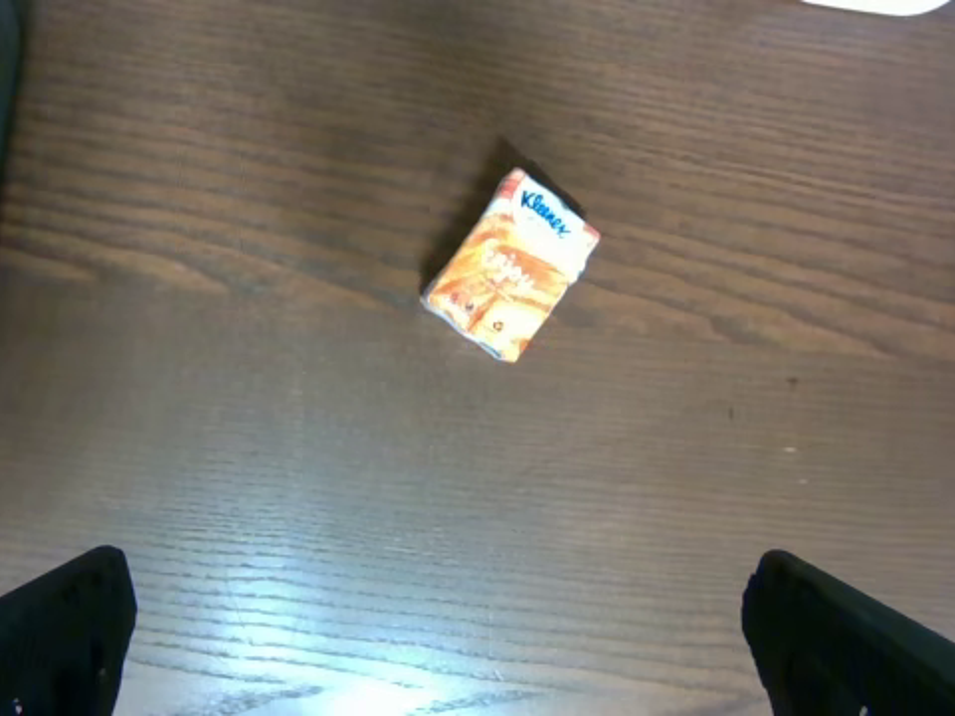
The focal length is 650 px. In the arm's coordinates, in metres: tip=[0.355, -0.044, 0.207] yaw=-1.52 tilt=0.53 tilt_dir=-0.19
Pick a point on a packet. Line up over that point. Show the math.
Packet: at (512, 271)
Where the gripper would land: (372, 454)
Offset right in the picture ~ 0.059 m
Offset up in the picture ~ 0.084 m
Picture right, in the arm's axes = (cos(yaw), sin(yaw)) = (cos(-1.52), sin(-1.52)) = (0.051, -0.999)
Picture up, in the arm's axes = (-sin(yaw), cos(yaw)) = (0.999, 0.051)
Move = offset right * picture right + offset up * picture up = 0.059 * (0.051, -0.999) + 0.084 * (0.999, 0.051) = (0.087, -0.055) m
Goal = tip + move = (0.355, -0.044) + (0.087, -0.055) = (0.442, -0.099) m
Distance to move = sqrt(0.087**2 + (-0.055)**2) = 0.103 m
Lined up already (within 0.02 m)? 0.103 >= 0.02, so no
